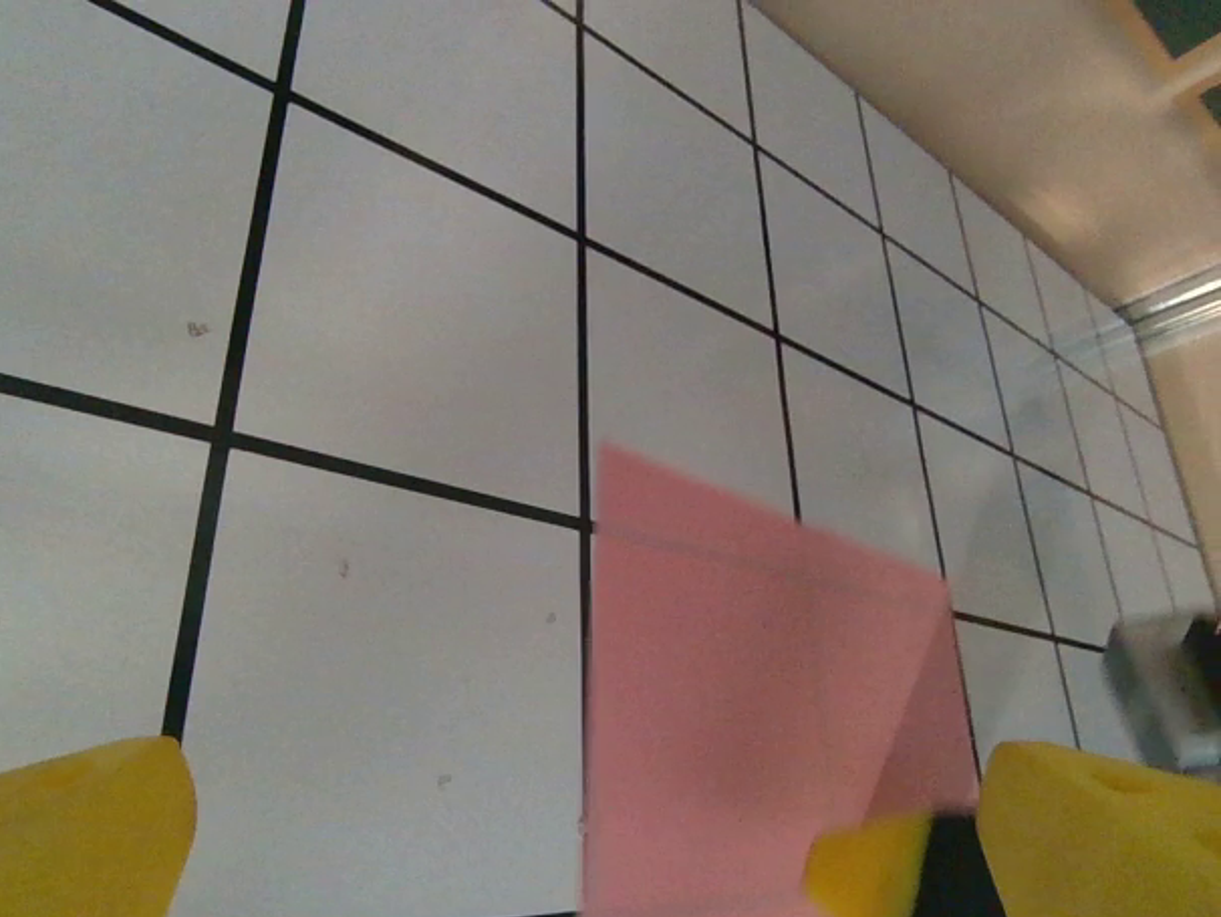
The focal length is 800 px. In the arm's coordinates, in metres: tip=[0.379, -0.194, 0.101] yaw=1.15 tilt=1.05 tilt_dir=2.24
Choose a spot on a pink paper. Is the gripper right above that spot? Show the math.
Pink paper: pixel (774, 680)
Where the gripper would land: (296, 803)
Error right in the picture ≈ 0.150 m
Error up in the picture ≈ 0.041 m
Picture right, in the arm's axes = (cos(yaw), sin(yaw)) = (cos(1.15), sin(1.15)) = (0.408, 0.913)
Picture up, in the arm's axes = (-sin(yaw), cos(yaw)) = (-0.913, 0.408)
Move = error right * picture right + error up * picture up = 0.150 * (0.408, 0.913) + 0.041 * (-0.913, 0.408) = (0.024, 0.154) m
Goal = tip + move = (0.379, -0.194) + (0.024, 0.154) = (0.403, -0.040) m
Length of the move = sqrt(0.024^2 + 0.154^2) = 0.156 m
Lined up (within 0.02 m)? 0.156 >= 0.02, so no
